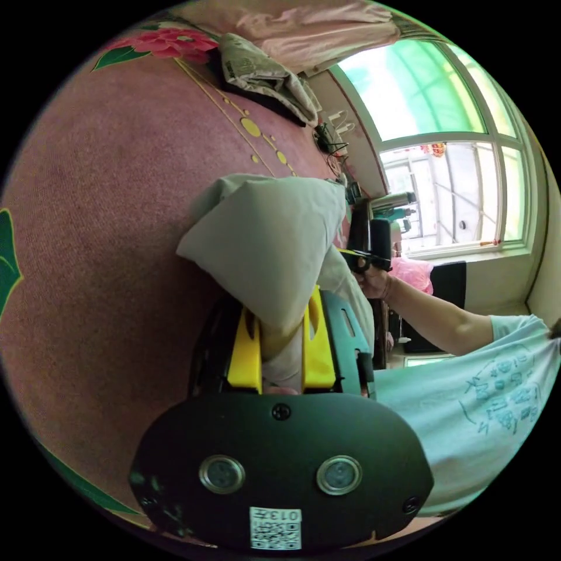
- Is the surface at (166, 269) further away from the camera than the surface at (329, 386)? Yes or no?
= yes
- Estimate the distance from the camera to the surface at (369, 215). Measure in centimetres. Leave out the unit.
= 80.8
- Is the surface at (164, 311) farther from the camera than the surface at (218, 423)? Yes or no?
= yes
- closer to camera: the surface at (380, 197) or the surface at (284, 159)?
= surface at (284, 159)
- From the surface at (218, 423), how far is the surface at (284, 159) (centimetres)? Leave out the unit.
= 44.7
